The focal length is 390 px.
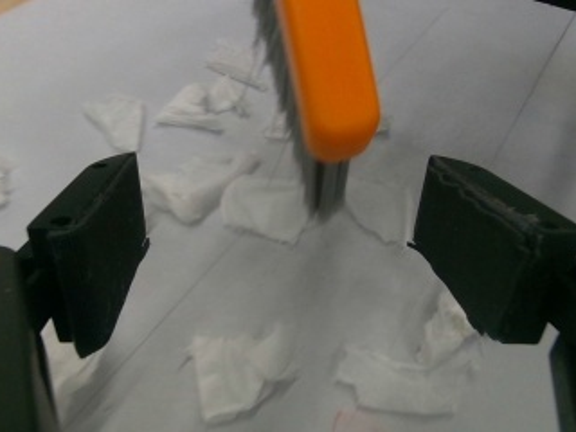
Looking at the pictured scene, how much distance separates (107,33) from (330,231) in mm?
248

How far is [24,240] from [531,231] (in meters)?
0.22

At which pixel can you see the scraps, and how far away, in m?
(236, 373), 0.162 m

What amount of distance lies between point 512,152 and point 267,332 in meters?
0.20

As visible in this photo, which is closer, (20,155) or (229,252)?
(229,252)

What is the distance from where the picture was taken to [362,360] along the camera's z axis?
177 millimetres

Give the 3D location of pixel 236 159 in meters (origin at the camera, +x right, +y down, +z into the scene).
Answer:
(-0.032, -0.034, 0.236)

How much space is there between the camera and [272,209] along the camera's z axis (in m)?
0.22

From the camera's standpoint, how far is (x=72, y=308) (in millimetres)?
73

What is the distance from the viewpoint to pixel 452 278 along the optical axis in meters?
0.10

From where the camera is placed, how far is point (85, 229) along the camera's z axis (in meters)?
0.07

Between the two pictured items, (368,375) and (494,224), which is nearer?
(494,224)

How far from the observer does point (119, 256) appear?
0.287 ft

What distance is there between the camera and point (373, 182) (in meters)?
0.23

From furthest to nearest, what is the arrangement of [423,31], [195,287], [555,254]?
[423,31], [195,287], [555,254]

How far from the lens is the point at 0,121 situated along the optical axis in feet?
0.79

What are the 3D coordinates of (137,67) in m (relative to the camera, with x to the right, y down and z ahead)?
(-0.112, -0.111, 0.283)

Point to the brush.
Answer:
[326, 81]

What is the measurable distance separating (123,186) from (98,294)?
2.7 centimetres
